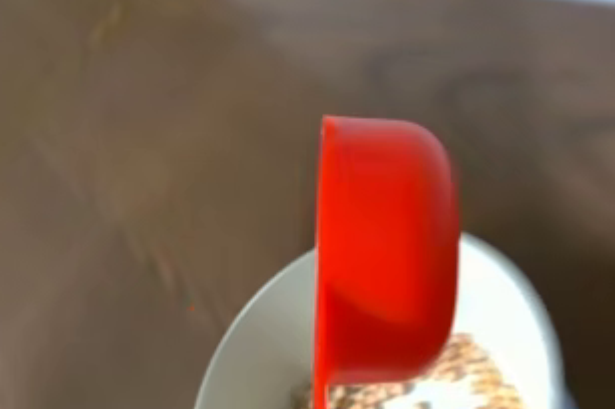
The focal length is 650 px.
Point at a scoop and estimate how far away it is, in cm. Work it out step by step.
Pixel: (387, 185)
Edge pixels: (314, 306), (453, 309)
Size in pixels = sqrt((453 - 314)**2 + (309 - 306)**2) = 139 px
Physical size ~ 2.7 cm
Distance = focal length * physical size / size in pixels = 650 * 2.7 / 139 = 12.6 cm
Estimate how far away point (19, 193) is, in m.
0.78
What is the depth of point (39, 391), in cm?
56.1
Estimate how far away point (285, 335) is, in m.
0.34
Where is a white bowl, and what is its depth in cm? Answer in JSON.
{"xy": [263, 359], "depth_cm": 33.3}
